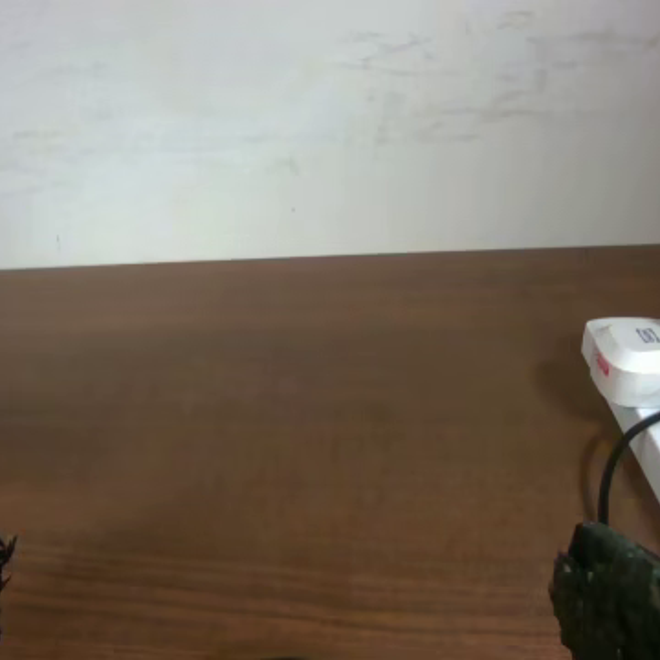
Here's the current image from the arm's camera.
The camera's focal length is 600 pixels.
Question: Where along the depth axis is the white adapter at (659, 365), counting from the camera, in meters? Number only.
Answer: 0.317

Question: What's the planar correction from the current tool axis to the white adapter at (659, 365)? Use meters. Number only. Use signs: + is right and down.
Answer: [0.199, 0.079]

